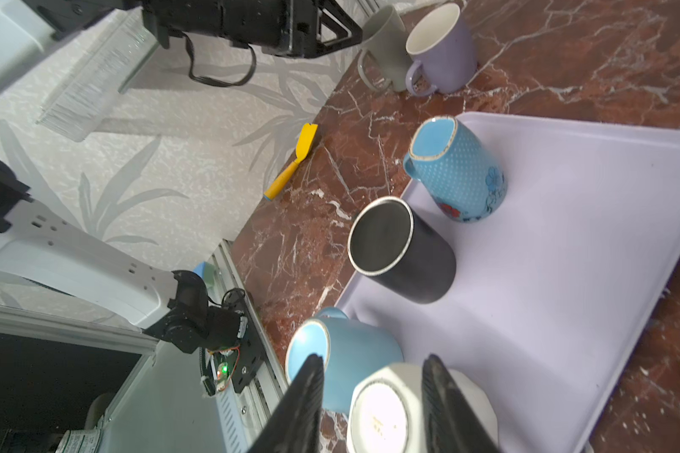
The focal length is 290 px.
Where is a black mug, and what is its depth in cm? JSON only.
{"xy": [399, 253], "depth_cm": 25.6}
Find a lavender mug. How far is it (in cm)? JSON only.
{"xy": [439, 45], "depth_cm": 39.9}
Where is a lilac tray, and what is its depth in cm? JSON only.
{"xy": [566, 263], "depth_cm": 25.6}
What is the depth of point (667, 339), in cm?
20.0
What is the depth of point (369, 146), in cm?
53.9
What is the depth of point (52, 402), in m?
1.440
